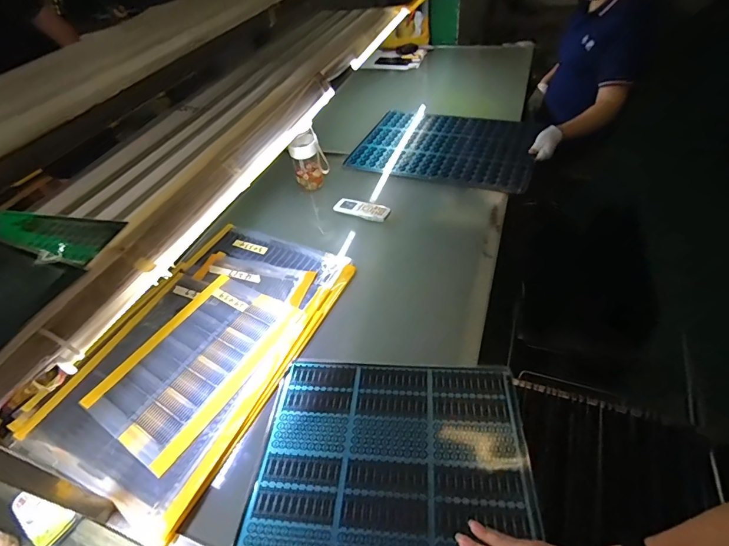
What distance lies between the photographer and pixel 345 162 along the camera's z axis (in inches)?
49.56

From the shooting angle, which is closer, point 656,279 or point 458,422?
point 458,422

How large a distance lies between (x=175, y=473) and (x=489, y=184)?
1.024 metres

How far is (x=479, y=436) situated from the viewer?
63.2cm

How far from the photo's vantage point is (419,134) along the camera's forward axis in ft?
4.444

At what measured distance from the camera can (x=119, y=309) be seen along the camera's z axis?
1.816ft

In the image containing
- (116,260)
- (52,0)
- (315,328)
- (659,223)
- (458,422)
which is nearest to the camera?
(116,260)

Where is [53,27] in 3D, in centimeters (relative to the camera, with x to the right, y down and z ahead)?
(-92.0, -72.5, 113.4)

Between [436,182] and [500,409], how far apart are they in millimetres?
726

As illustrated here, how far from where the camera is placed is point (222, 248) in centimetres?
103.2

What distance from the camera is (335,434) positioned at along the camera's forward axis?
25.95 inches

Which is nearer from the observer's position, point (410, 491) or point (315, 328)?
point (410, 491)

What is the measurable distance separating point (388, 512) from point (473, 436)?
0.574 ft

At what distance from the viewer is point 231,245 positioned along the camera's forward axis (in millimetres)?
1042

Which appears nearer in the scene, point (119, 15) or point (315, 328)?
point (315, 328)

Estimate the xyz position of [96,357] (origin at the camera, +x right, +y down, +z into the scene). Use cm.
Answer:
(-56.0, 17.6, 81.5)

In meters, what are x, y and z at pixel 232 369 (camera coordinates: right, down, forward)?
(-0.258, 0.189, 0.767)

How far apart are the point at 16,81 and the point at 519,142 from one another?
126.2 cm

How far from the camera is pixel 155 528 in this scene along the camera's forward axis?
587mm

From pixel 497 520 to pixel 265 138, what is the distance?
0.776 m

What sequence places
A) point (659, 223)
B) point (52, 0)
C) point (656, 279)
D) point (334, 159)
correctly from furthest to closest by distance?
point (52, 0) > point (656, 279) > point (659, 223) > point (334, 159)

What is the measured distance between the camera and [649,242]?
4.696 ft

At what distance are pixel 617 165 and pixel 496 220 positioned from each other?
0.576 meters
